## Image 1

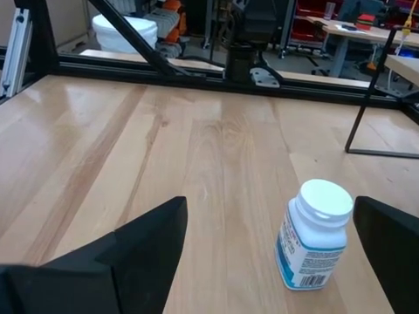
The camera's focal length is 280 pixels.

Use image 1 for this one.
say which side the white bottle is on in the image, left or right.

right

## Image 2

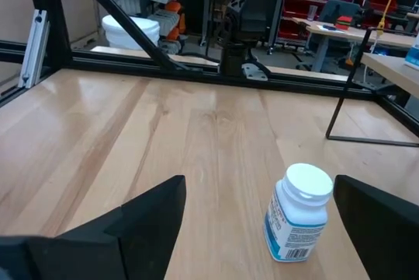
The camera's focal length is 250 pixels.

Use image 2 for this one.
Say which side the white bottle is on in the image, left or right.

right

